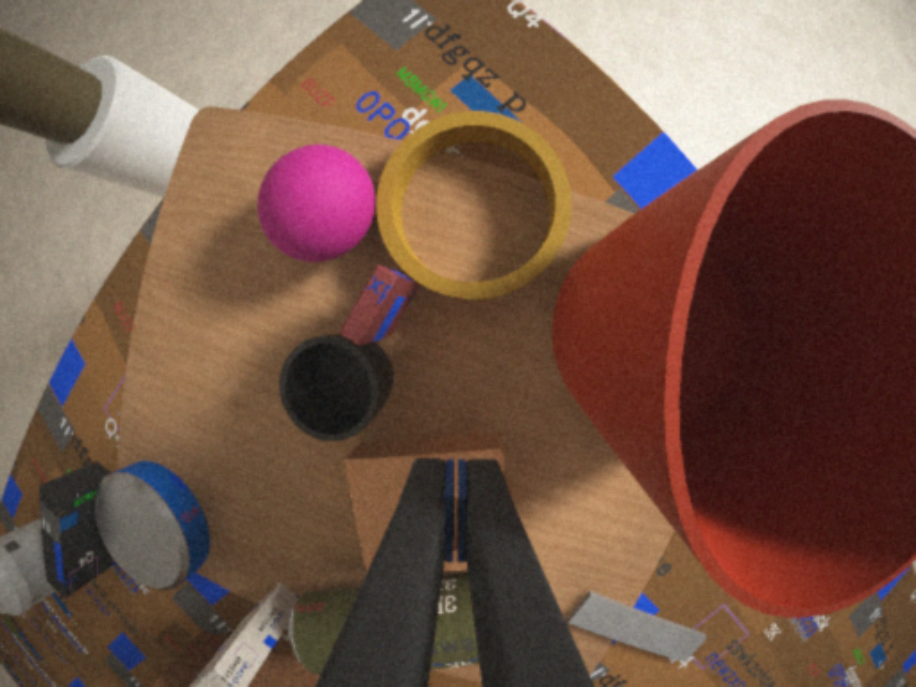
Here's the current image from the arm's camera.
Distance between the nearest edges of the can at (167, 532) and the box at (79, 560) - 0.7 cm
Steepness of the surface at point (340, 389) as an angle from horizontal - 0 deg
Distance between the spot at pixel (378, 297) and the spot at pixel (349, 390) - 7.5 cm
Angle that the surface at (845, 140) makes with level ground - 90 deg
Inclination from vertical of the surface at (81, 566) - 0 deg
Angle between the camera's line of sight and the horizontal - 84 deg
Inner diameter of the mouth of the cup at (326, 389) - 4.1 cm
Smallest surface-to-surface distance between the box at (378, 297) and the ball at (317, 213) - 2.3 cm
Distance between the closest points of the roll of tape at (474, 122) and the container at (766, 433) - 1.1 cm
